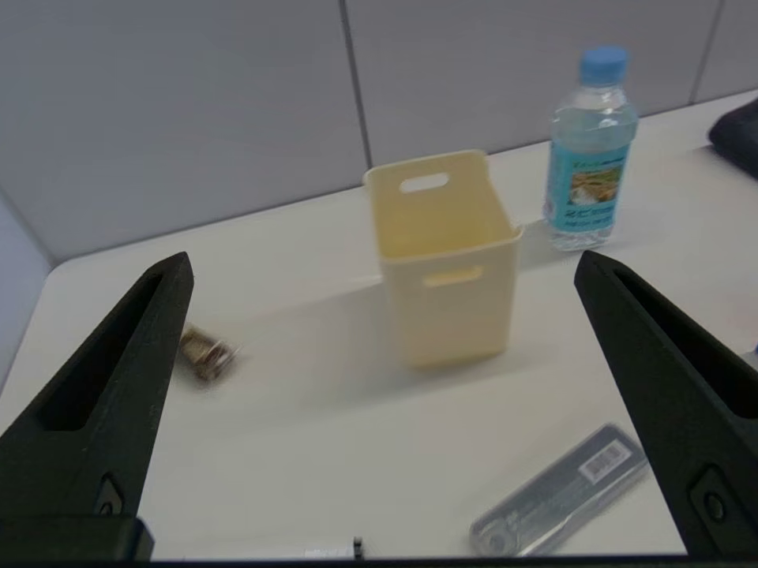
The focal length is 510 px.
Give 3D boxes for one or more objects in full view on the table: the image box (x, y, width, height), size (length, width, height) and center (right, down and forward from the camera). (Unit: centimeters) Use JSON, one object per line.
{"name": "beige plastic basket", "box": [364, 151, 159, 216], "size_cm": [27.1, 9.9, 12.2], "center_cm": [4.3, -6.8, 47.2]}

